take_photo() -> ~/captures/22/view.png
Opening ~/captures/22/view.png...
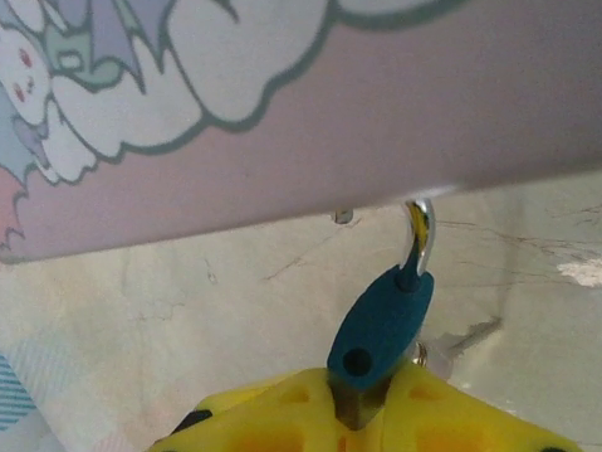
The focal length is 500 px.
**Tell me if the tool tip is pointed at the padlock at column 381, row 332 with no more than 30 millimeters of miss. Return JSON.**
{"result": true}

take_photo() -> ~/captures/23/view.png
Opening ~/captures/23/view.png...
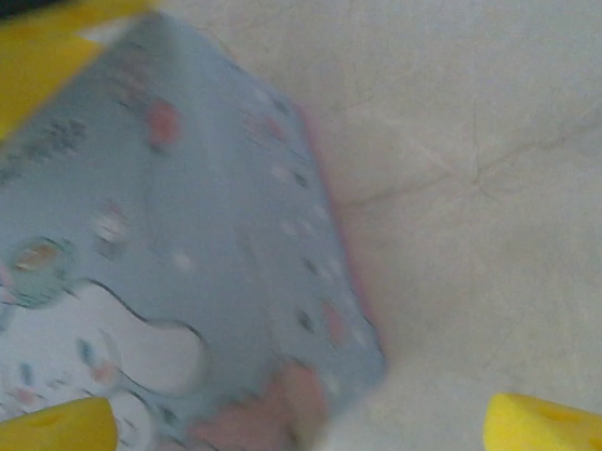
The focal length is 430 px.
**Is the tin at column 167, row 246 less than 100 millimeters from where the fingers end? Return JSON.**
{"result": true}

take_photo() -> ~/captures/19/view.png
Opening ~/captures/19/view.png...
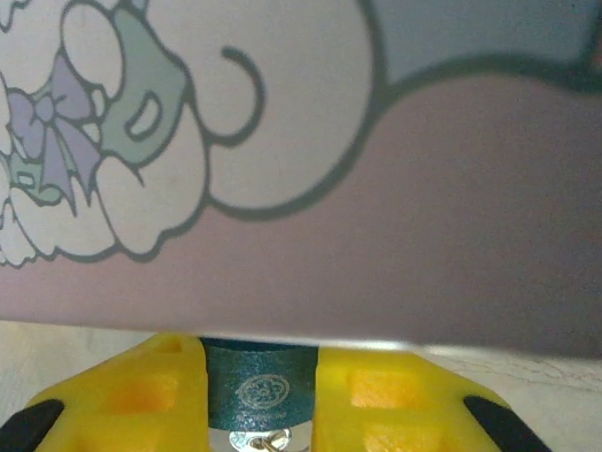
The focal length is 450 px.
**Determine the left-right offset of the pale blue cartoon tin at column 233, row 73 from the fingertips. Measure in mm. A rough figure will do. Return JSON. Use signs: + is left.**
{"left_mm": 3}

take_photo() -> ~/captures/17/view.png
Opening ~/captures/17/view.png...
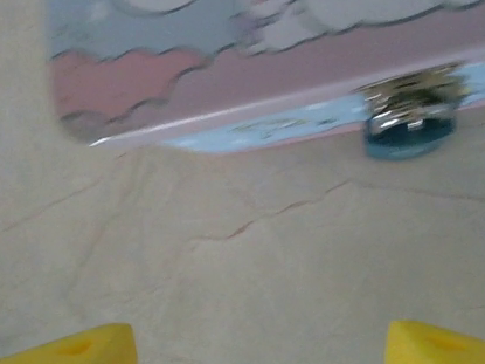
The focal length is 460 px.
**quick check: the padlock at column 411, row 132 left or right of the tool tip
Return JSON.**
{"result": "right"}

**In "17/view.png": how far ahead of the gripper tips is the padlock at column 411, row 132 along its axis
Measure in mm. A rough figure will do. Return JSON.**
{"result_mm": 55}

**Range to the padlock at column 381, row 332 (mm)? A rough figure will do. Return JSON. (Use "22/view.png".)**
{"result_mm": 89}

